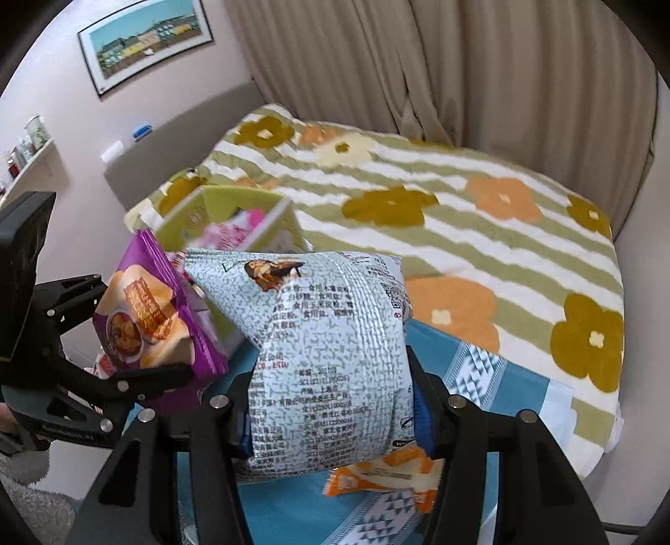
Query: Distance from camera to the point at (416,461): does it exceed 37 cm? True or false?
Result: false
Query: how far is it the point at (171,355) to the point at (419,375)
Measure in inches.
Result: 5.8
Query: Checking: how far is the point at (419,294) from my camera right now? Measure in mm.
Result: 568
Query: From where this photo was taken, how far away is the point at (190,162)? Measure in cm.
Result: 111.1
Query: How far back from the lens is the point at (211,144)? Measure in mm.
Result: 1156
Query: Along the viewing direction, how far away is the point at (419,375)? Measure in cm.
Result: 9.5
